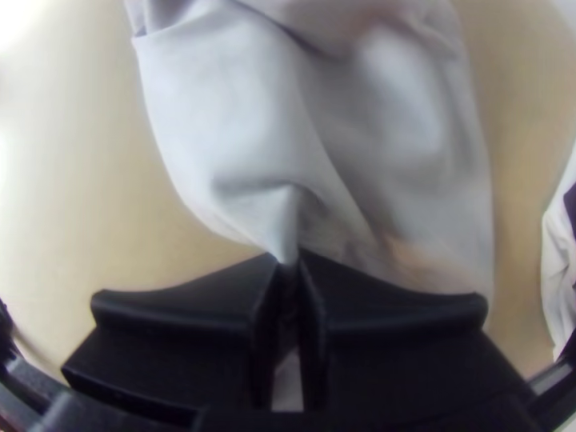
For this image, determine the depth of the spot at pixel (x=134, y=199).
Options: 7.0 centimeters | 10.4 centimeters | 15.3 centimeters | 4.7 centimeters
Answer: 15.3 centimeters
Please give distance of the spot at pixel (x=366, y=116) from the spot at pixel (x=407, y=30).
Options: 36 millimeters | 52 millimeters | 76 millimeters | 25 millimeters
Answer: 76 millimeters
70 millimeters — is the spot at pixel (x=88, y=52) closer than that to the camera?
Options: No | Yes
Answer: No
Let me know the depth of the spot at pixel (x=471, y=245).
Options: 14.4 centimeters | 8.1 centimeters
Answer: 14.4 centimeters
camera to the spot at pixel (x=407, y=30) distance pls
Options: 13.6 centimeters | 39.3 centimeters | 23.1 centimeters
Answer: 13.6 centimeters
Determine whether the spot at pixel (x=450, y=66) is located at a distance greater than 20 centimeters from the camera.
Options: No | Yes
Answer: No
